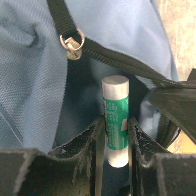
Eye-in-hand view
**Give me the fingertip distance to the glue stick at 115,100. Tell me briefly.**
Close to 3.2 centimetres.

